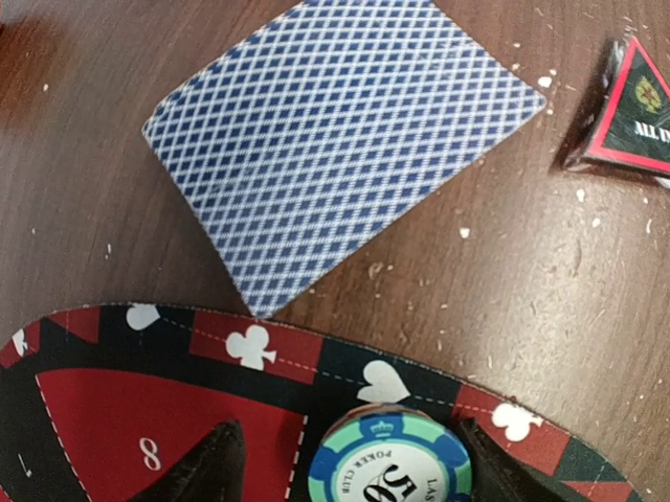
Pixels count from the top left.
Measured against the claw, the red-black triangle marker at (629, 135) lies right.
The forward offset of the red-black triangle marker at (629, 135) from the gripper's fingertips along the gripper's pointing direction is 29 mm.
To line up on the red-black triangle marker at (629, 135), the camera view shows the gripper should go up.
